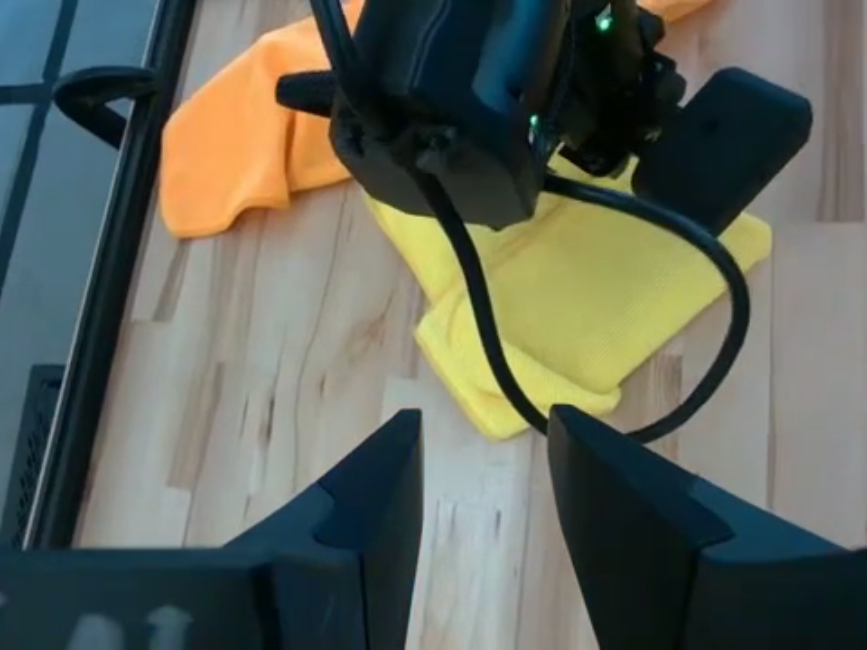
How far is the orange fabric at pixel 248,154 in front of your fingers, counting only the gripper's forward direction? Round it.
13 inches
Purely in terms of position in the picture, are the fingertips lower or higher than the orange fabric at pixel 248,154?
Lower
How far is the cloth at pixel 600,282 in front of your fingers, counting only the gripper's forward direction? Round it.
9 inches
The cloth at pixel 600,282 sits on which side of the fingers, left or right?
Right
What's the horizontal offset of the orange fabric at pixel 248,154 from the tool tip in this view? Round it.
6 inches to the left
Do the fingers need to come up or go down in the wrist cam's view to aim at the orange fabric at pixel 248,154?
Up
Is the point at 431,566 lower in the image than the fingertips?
Yes
